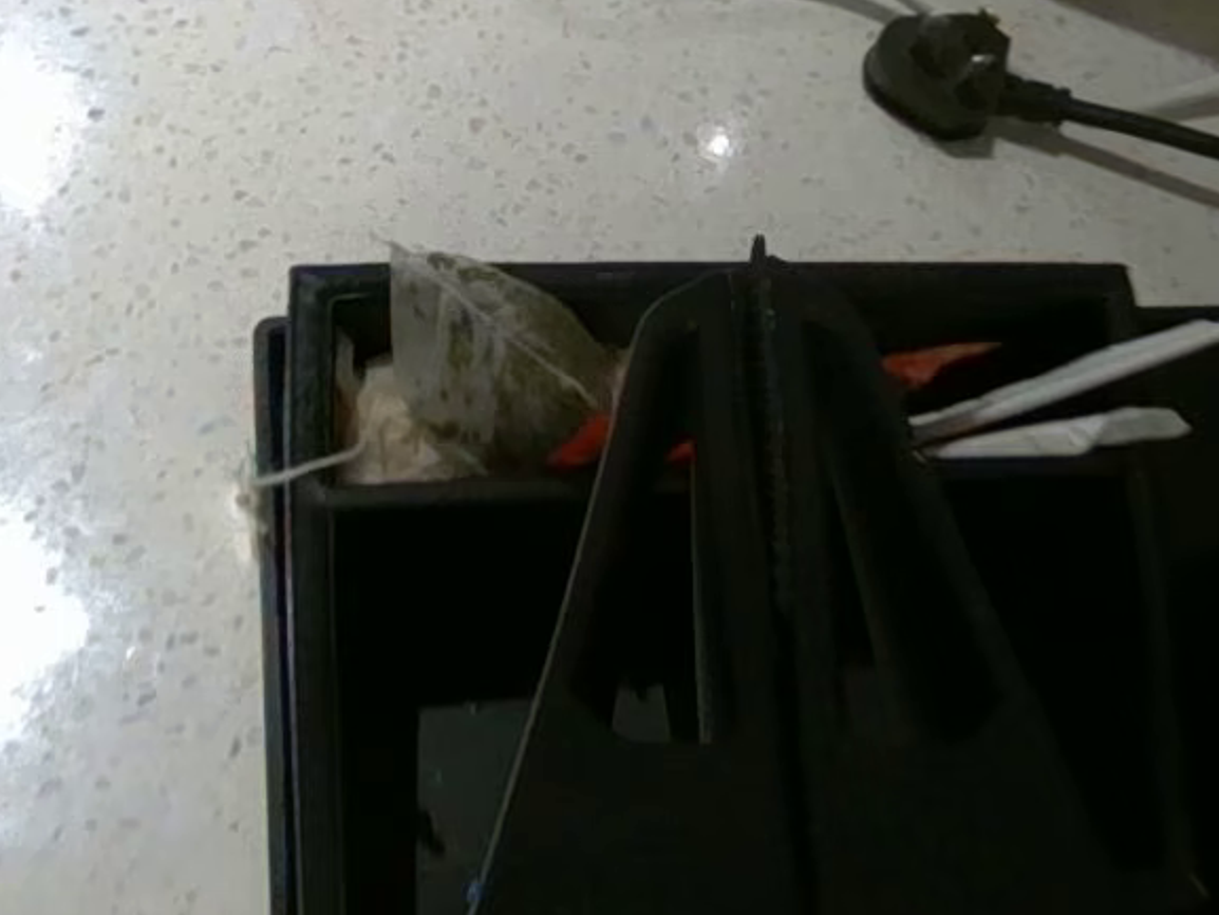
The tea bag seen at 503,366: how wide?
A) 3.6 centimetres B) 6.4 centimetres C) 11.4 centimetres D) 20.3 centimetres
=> A
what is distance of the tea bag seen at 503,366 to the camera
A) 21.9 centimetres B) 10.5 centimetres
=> A
